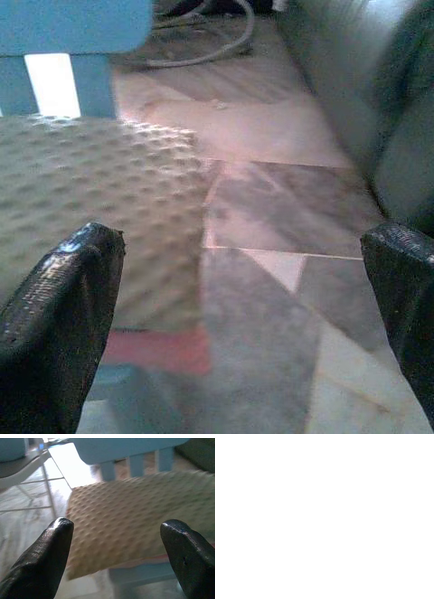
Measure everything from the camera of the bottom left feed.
The camera is separated from the pillow near 134,515 by 0.276 m.
The point at 94,451 has a depth from the camera of 0.364 m.
Looking through the camera, the point at 87,586 is about 0.600 m away.
The camera sees the point at 151,535 at a depth of 0.249 m.
The estimated depth of the point at 153,530 from the camera is 0.252 m.
